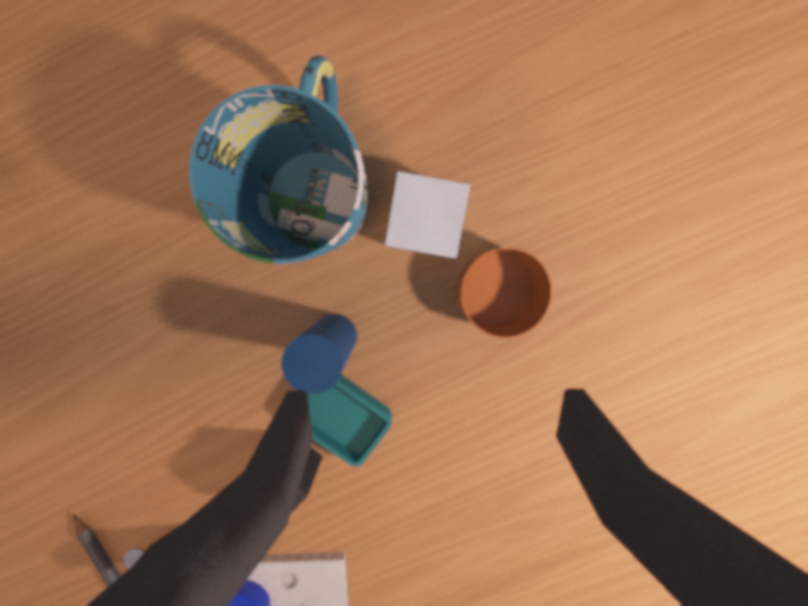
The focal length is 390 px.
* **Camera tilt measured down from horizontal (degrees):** 83
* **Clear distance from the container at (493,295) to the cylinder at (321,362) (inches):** 3
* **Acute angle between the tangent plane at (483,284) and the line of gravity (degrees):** 90
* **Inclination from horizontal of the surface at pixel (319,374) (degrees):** 0
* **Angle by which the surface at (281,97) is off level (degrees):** 87
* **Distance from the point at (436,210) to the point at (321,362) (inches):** 5
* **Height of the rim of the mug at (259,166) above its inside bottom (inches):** 4
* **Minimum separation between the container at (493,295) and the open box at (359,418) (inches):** 4
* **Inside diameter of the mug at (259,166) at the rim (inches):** 3
